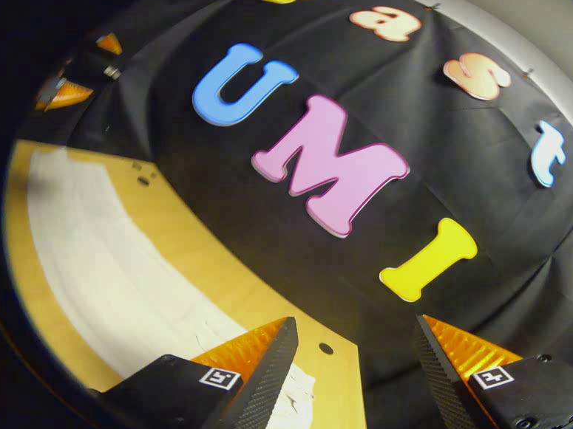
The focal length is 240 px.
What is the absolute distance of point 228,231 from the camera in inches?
31.97

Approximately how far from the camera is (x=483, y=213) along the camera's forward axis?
0.505 metres

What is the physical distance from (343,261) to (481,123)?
63.3 cm

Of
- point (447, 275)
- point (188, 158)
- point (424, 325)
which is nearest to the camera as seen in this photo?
point (424, 325)

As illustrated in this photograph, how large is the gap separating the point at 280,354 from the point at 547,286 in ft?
3.131

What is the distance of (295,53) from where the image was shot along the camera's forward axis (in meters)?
0.612

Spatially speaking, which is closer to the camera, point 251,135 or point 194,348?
point 194,348

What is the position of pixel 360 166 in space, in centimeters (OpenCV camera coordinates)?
(19.4, -14.8, 60.0)

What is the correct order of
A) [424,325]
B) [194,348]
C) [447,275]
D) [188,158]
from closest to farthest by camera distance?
[424,325] < [194,348] < [447,275] < [188,158]

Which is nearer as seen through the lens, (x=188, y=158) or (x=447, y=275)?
(x=447, y=275)

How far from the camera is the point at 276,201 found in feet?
2.344

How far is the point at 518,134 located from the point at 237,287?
1022 mm

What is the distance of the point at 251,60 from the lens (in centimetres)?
64.8

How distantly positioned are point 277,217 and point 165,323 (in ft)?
1.539

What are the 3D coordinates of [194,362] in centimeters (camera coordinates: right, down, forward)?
(-4.5, 6.8, 7.6)

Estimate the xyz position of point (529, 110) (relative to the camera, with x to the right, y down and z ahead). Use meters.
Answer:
(0.738, -0.411, 0.381)

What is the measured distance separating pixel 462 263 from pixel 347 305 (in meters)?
0.400

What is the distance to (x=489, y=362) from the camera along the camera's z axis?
52 mm

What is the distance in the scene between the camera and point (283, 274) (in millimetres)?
760

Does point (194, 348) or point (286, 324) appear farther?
point (194, 348)

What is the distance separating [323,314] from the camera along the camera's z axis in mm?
746

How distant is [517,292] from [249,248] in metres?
0.978

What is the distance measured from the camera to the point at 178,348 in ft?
1.104
